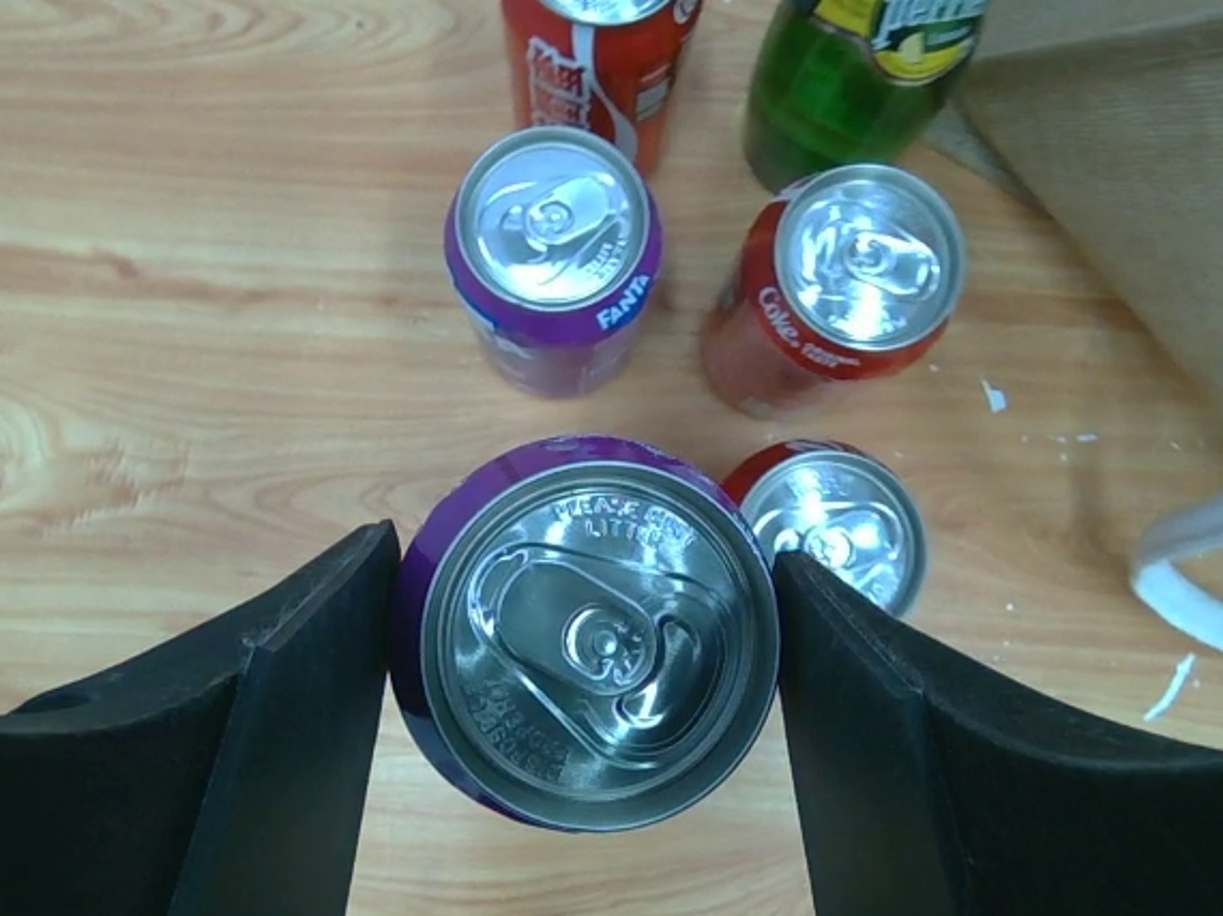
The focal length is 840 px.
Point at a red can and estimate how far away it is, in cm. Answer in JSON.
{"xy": [844, 290], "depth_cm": 23.4}
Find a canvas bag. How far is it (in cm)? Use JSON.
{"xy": [1110, 97], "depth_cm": 26.9}
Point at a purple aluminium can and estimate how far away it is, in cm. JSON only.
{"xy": [552, 224], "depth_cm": 23.4}
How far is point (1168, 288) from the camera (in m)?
0.272
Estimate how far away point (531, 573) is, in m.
0.126
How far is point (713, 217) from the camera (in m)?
0.352
